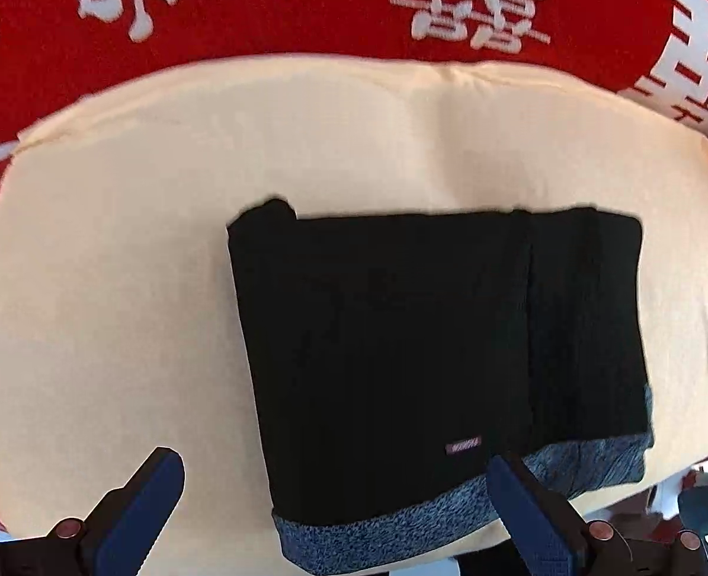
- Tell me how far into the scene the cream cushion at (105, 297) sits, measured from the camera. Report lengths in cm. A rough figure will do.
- 27 centimetres
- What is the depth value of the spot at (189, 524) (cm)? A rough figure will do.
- 23 centimetres
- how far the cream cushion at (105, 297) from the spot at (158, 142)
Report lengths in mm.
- 163 millimetres
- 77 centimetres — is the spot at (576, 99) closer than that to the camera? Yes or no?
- yes
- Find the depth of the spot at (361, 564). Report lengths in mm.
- 161 millimetres
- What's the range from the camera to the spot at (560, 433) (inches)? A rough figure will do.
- 7 inches
